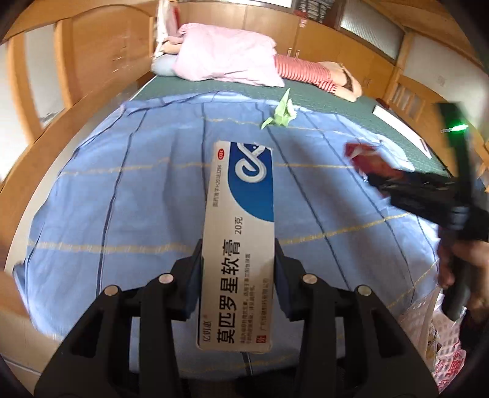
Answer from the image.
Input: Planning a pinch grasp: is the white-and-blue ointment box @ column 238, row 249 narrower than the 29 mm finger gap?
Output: no
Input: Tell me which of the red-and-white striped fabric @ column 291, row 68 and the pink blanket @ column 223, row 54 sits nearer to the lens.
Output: the pink blanket
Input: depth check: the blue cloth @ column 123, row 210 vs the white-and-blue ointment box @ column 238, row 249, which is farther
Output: the blue cloth
